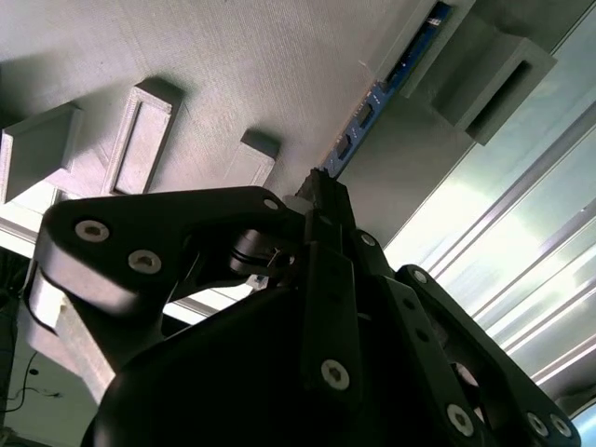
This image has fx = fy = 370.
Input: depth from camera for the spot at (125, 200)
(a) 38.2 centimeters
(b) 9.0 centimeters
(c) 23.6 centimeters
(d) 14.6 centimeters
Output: b
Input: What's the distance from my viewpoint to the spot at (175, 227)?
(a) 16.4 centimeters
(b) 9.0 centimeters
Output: b
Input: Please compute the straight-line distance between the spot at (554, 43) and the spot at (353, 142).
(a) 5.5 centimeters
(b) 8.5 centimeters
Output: b
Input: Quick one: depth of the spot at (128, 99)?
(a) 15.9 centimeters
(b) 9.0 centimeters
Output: a
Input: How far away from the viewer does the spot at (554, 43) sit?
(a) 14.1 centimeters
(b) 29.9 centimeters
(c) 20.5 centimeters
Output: a
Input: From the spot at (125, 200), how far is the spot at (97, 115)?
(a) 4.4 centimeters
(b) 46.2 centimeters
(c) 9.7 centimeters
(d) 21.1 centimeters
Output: c
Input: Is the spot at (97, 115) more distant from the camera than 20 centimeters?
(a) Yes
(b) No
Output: b
